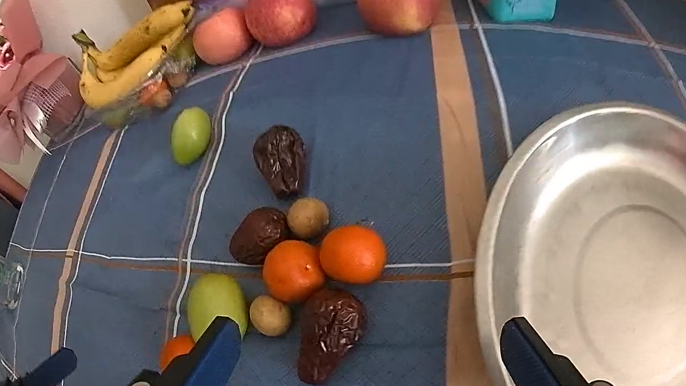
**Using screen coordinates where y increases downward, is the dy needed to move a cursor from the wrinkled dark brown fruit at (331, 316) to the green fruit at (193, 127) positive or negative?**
negative

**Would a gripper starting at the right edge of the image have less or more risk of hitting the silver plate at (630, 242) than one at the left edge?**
more

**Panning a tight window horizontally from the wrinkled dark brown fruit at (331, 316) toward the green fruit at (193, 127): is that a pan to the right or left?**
left

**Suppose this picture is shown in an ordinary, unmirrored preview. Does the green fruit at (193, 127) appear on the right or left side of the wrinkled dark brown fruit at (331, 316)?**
left

